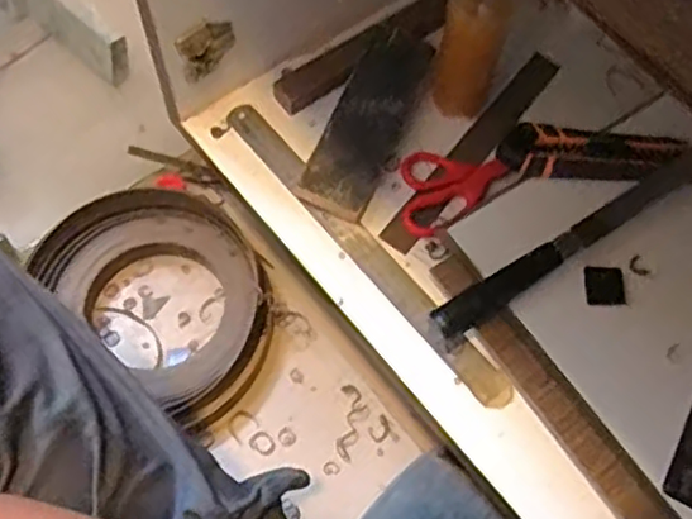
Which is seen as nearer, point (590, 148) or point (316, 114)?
point (590, 148)

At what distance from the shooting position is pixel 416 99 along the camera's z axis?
27.54 inches

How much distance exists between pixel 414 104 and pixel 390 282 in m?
0.164

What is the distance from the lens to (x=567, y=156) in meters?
0.635

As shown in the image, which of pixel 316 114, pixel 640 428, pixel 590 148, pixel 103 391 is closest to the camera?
pixel 103 391

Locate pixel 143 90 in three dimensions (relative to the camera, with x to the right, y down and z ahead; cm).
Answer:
(-23.9, -20.0, 95.1)

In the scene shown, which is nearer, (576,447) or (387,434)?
(576,447)

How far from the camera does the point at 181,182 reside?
2.778ft

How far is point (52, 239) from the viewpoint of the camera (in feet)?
2.582

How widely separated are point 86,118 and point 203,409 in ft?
1.309

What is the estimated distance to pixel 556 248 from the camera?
603 mm

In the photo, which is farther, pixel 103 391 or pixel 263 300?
pixel 263 300

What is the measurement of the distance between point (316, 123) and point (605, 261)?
274mm

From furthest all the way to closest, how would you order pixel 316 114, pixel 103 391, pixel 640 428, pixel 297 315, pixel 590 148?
pixel 297 315 → pixel 316 114 → pixel 590 148 → pixel 640 428 → pixel 103 391

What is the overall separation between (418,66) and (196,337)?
1.088 feet

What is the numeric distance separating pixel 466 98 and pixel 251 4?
20.0 cm

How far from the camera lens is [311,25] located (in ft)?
2.399

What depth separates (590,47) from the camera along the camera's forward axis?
2.468ft

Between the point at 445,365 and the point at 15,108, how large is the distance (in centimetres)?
61.7

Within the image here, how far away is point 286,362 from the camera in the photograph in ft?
2.514

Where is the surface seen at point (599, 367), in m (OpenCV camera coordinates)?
(0.186, 0.080, 0.582)

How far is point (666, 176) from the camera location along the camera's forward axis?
2.046ft

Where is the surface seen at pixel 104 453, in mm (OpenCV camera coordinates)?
(-144, 115, 479)
